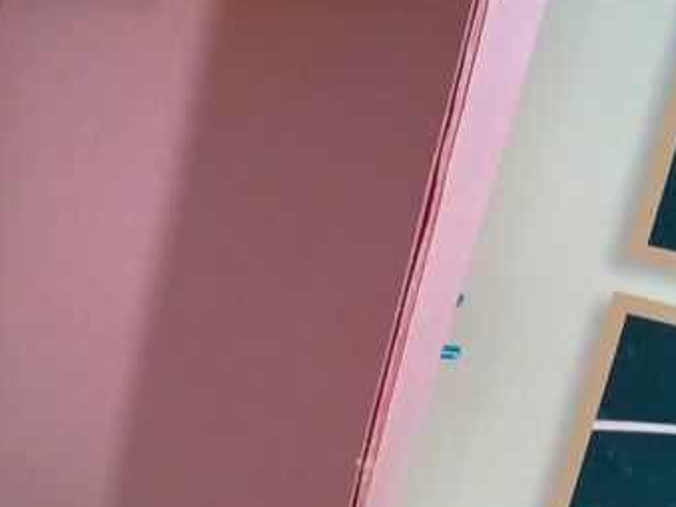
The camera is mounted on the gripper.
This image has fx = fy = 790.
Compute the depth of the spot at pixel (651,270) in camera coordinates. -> 0.489 m
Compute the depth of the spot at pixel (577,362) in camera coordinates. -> 0.497 m
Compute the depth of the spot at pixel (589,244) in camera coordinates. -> 0.501 m
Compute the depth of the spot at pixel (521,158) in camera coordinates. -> 0.517 m
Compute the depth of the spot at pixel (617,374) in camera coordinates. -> 0.489 m
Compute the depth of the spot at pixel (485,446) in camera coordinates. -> 0.509 m
